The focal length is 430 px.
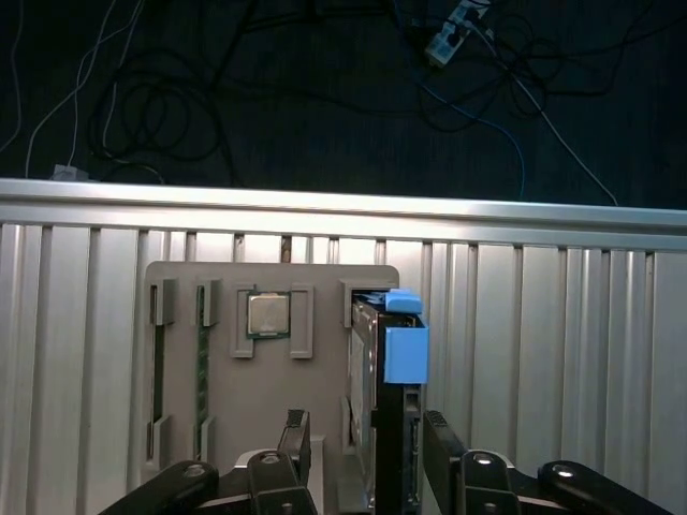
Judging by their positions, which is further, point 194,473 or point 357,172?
point 357,172

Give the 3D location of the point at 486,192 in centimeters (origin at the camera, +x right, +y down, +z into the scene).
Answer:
(40.8, -20.1, 120.6)

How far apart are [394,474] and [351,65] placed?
118.9cm

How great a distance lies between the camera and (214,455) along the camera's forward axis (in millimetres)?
342

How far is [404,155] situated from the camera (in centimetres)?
119.7

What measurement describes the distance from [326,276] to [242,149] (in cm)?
92.6

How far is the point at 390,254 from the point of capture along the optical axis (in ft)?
1.185

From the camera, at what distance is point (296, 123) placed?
118.3 cm

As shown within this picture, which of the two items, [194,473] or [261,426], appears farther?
[261,426]

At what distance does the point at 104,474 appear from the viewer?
0.345 metres

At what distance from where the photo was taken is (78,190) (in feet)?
1.150

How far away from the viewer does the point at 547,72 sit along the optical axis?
4.002 ft

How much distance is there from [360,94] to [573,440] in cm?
105.1

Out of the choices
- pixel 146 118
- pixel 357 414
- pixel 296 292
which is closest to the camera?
pixel 357 414

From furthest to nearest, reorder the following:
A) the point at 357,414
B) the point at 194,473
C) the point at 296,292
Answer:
the point at 296,292 > the point at 357,414 > the point at 194,473

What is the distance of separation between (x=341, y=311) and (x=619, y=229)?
25.6cm

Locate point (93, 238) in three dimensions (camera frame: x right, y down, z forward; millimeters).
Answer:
(-209, -20, 353)

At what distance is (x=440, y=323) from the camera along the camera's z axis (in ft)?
1.186

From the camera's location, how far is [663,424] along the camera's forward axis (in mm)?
367

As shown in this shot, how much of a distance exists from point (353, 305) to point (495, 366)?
0.475ft

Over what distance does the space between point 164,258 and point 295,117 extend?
36.31 inches

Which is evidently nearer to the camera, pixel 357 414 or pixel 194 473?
pixel 194 473

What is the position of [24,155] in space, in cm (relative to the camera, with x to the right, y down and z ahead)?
(-89.3, -30.3, 117.3)
